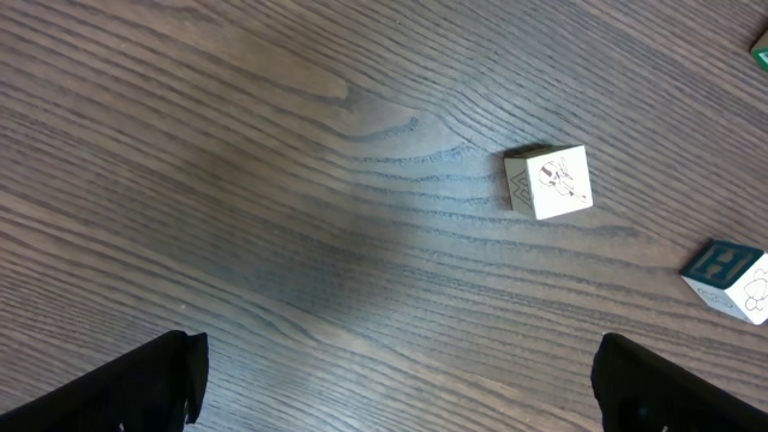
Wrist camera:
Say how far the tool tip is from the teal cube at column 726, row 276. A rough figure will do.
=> approx. 9 inches
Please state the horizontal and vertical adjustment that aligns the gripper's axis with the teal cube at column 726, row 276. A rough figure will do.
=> right: 7 inches, down: 2 inches
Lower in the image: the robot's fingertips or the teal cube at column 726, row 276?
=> the robot's fingertips
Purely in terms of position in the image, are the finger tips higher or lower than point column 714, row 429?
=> higher
